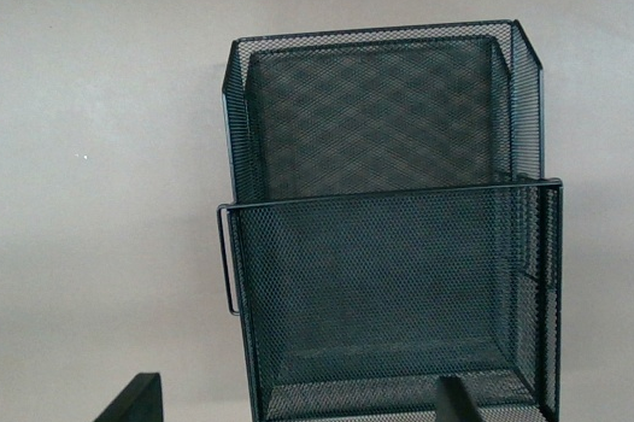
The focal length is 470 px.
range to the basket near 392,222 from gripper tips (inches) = 13
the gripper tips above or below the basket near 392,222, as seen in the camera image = below
